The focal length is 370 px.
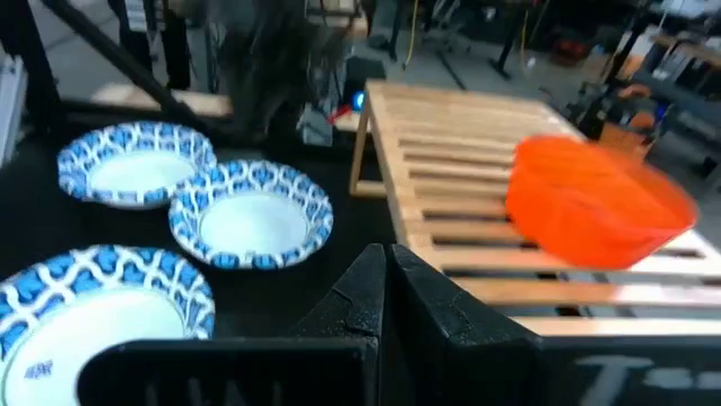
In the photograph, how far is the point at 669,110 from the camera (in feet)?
9.074

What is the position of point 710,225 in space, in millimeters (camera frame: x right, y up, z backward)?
(2046, -132, -2149)

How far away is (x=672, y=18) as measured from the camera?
118.27 inches

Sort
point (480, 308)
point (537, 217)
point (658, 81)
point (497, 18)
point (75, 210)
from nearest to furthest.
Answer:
point (480, 308) < point (537, 217) < point (75, 210) < point (658, 81) < point (497, 18)

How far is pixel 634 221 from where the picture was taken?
0.831 ft

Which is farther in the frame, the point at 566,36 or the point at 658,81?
the point at 566,36

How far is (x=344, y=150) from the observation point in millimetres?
645

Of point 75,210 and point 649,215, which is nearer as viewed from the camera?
point 649,215

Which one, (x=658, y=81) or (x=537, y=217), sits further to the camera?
(x=658, y=81)

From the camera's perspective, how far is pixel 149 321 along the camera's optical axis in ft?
1.099

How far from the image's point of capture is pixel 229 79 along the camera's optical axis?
380 millimetres

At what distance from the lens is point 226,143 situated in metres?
0.612

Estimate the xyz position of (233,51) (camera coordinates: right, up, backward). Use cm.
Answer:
(-12.6, 15.1, -36.5)

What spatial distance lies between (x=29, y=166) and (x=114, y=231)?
191mm

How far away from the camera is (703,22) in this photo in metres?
2.830

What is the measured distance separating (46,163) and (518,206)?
0.601 metres

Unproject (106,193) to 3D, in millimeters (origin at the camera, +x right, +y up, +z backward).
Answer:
(-286, 10, -410)

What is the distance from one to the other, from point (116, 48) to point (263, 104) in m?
0.307

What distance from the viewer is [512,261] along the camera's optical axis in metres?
0.238

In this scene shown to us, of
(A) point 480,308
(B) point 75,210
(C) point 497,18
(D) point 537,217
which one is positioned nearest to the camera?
(A) point 480,308

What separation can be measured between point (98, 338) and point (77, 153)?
272 millimetres

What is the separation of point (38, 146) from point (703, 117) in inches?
133.64

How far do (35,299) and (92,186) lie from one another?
18.7 cm
